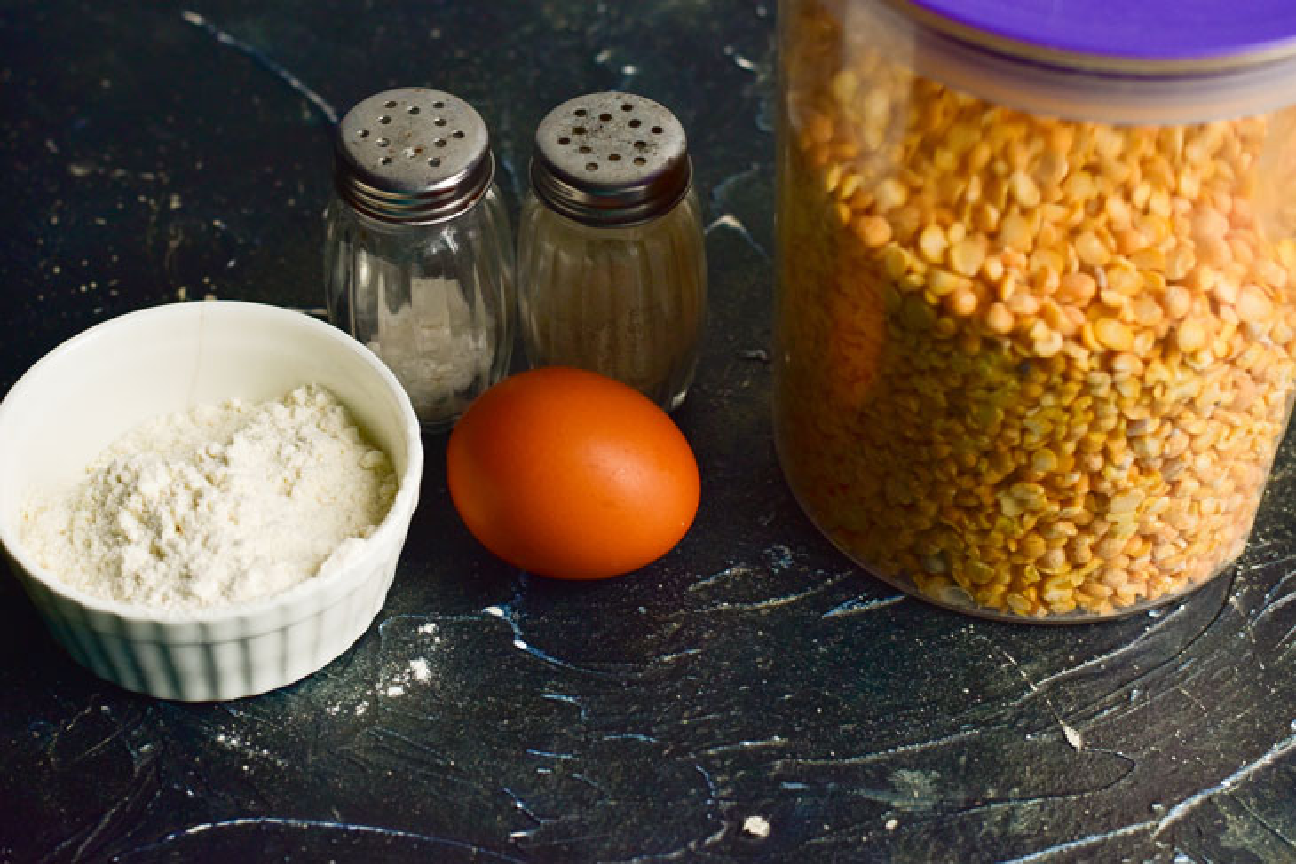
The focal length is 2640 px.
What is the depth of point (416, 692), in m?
0.607
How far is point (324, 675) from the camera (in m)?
0.609
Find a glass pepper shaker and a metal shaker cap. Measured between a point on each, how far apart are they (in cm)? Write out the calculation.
Glass pepper shaker: at (421, 247), depth ≈ 63.3 cm
Metal shaker cap: at (412, 157), depth ≈ 61.2 cm
Difference in the image plane ≈ 2.0 cm
Depth difference = 63.3 − 61.2 = 2.1 cm
Distance = √(difference in the image plane² + depth difference²) = √(2.0² + 2.1²) = 2.9 cm
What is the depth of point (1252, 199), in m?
0.558
